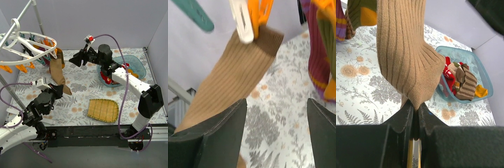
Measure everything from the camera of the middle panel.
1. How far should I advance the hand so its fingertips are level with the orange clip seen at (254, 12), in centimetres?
8.7 centimetres.
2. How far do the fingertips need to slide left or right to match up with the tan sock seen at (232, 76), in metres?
0.058 metres left to line up with the tan sock seen at (232, 76).
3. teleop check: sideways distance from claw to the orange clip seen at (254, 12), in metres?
Maybe 0.023 metres left.
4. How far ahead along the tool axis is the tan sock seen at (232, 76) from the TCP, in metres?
The tan sock seen at (232, 76) is 0.065 metres ahead.
